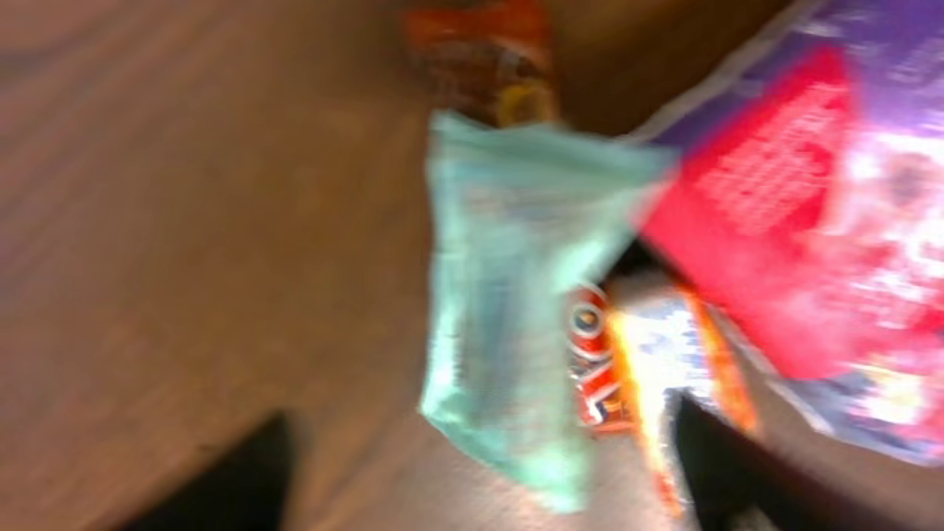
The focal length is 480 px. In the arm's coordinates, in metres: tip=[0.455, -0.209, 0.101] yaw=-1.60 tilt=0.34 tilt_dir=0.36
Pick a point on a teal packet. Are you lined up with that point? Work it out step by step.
Teal packet: pixel (542, 191)
Going straight down, the gripper lands at: (504, 317)
Offset right in the image ≈ 0.014 m
Offset up in the image ≈ 0.050 m
Image right, in the arm's axes = (cos(yaw), sin(yaw)) = (cos(-1.60), sin(-1.60)) = (-0.029, -1.000)
Image up, in the arm's axes = (-sin(yaw), cos(yaw)) = (1.000, -0.029)
Move = offset right * image right + offset up * image up = 0.014 * (-0.029, -1.000) + 0.050 * (1.000, -0.029) = (0.050, -0.015) m
Target = tip + move = (0.455, -0.209) + (0.050, -0.015) = (0.505, -0.224) m
Distance to move = sqrt(0.050^2 + (-0.015)^2) = 0.052 m
Lined up (within 0.02 m)? 0.052 >= 0.02, so no
